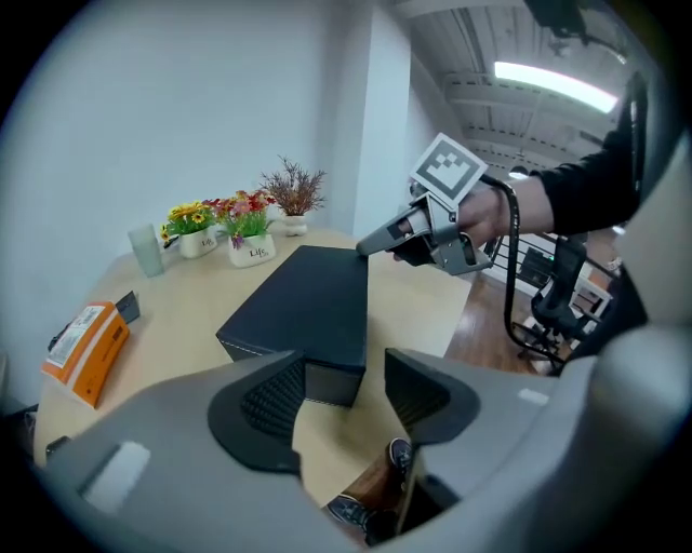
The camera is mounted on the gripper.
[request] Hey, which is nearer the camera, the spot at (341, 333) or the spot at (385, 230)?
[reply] The spot at (341, 333) is closest.
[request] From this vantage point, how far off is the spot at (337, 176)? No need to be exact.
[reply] About 1027 millimetres from the camera.
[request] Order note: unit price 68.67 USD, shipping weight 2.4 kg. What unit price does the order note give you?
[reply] The unit price is 68.67 USD.
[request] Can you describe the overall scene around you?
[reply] I'm looking over a light wooden table that holds a dark box, an orange and white package, a frosted cup and several potted plants against a pale wall. On the right, a person in a dark sleeve holds a gripper device with a black and white square marker, and an office area with a chair is visible behind them.
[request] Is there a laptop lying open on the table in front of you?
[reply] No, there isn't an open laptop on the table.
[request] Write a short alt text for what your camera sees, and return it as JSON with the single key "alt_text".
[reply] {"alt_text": "A wrist-camera view of a light wooden table with a dark box, potted flowers and an orange and white package, as a person's hand holds a gripper device bearing a square marker."}
